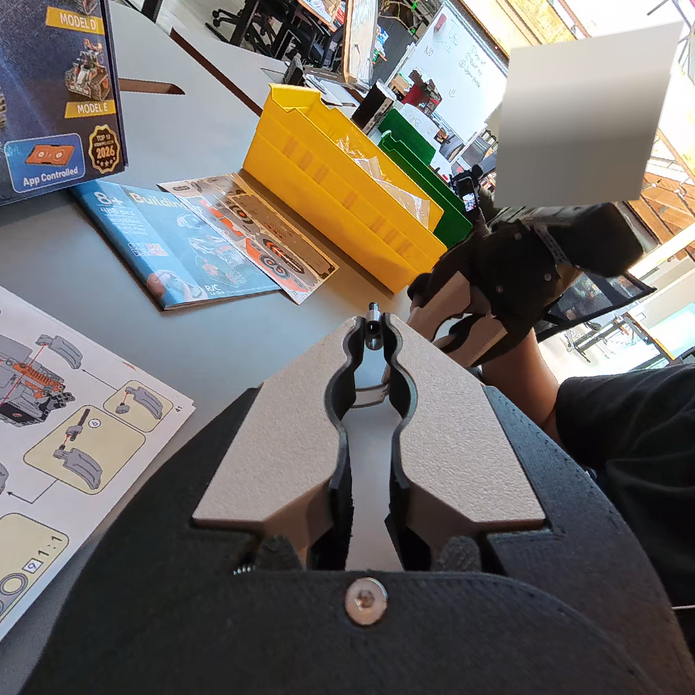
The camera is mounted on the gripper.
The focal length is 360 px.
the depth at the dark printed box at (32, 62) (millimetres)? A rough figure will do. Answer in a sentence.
In camera coordinates, the dark printed box at (32, 62) has a depth of 203mm.

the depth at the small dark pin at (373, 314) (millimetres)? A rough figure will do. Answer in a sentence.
In camera coordinates, the small dark pin at (373, 314) has a depth of 143mm.

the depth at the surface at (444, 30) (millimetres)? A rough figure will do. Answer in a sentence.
In camera coordinates, the surface at (444, 30) has a depth of 3032mm.

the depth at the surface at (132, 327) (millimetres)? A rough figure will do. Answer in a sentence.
In camera coordinates, the surface at (132, 327) has a depth of 238mm.

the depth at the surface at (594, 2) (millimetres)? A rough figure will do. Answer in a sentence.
In camera coordinates, the surface at (594, 2) has a depth of 4251mm.

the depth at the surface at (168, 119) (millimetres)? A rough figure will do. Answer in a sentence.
In camera coordinates, the surface at (168, 119) has a depth of 439mm.

